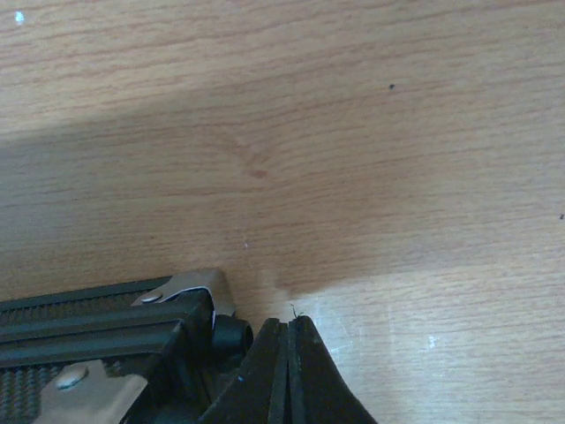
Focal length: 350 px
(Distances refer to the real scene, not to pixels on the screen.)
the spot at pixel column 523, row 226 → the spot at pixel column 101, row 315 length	11.4 cm
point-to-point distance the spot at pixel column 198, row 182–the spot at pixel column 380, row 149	5.2 cm
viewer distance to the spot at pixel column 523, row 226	9.1 cm
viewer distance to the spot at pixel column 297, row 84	9.0 cm
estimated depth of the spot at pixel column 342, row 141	9.2 cm
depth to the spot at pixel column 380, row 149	9.1 cm
